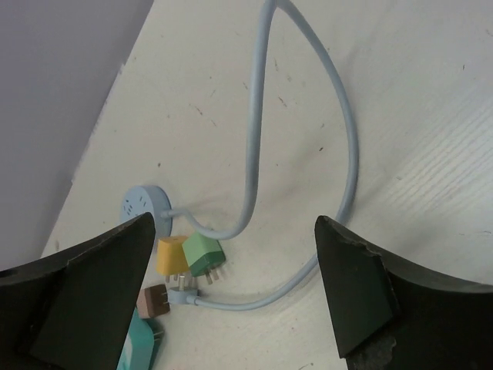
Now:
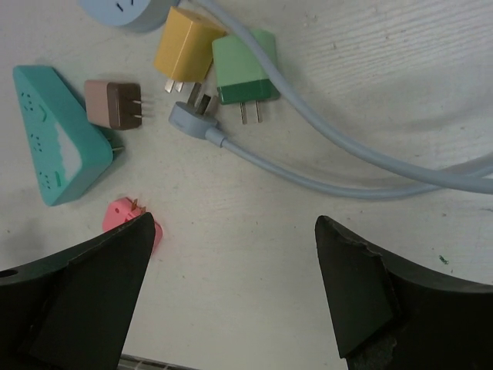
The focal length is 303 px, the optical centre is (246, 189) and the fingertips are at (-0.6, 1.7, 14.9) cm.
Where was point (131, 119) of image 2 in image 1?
[161, 306]
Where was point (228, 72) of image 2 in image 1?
[190, 257]
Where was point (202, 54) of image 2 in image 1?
[179, 253]
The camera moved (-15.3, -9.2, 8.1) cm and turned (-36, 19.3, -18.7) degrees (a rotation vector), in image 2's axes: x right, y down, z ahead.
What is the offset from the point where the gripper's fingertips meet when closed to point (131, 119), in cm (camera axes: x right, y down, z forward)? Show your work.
Match in image 1: (161, 306)
Lens distortion: small
With the camera's turn undone = (161, 306) rotated by (36, -19.3, 18.7) degrees = (27, 53)
Parallax in x = 27 - 131 = -104 px
Pixels from centre = 27 - 246 = -219 px
Depth = (focal length * move right - pixels from centre * move ahead) / parallax = (303 * (-15.3) - (-219) * 8.1) / (-104) = (-4635.9 - (-1773.9)) / (-104) = -2862 / (-104) = 27.5 cm
Right of the camera: about -10.6 cm
Down from the camera: about -6.5 cm
From the fingertips = (right, down, depth) - fingertips = (-10.6, -6.5, 27.5) - (-0.6, 1.7, 14.9) = (-10.0, -8.2, 12.6) cm
Between the fingers? no
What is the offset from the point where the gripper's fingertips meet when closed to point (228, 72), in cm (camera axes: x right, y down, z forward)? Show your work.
Match in image 1: (190, 257)
Lens distortion: small
With the camera's turn undone = (190, 257) rotated by (36, -19.3, 18.7) degrees = (72, 6)
Parallax in x = 72 - 228 = -156 px
Pixels from centre = 72 - 246 = -174 px
Depth = (focal length * move right - pixels from centre * move ahead) / parallax = (303 * (-15.3) - (-174) * 8.1) / (-156) = (-4635.9 - (-1409.4)) / (-156) = -3226.5 / (-156) = 20.7 cm
Right of the camera = (x - centre x) * depth / focal length = (228 - 246) * 20.7 / 303 = -1.2 cm
Down from the camera = (y - centre y) * depth / focal length = (72 - 189) * 20.7 / 303 = -8.0 cm
From the fingertips = (right, down, depth) - fingertips = (-1.2, -8.0, 20.7) - (-0.6, 1.7, 14.9) = (-0.6, -9.7, 5.8) cm
Between the fingers? no
